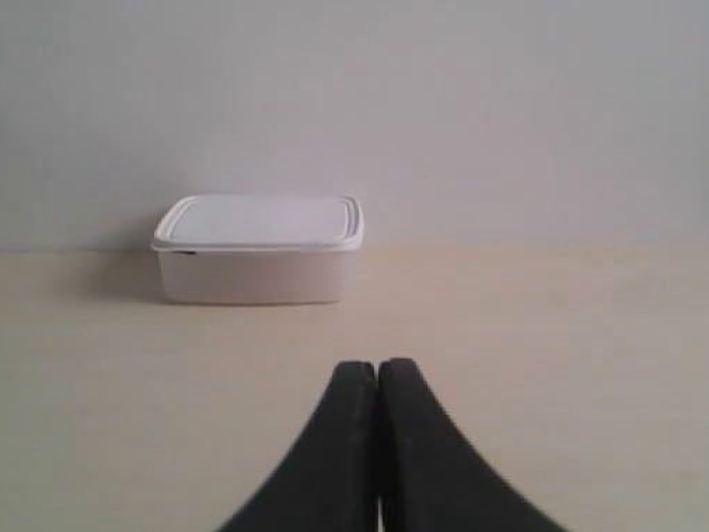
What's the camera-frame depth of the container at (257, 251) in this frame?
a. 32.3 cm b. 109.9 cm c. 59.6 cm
c. 59.6 cm
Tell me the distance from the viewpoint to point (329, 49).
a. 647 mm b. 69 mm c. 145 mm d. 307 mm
a. 647 mm
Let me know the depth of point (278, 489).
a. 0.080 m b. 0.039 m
a. 0.080 m
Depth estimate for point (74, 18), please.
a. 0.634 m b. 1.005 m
a. 0.634 m
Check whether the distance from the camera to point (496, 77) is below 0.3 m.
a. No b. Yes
a. No
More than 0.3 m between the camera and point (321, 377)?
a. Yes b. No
a. Yes
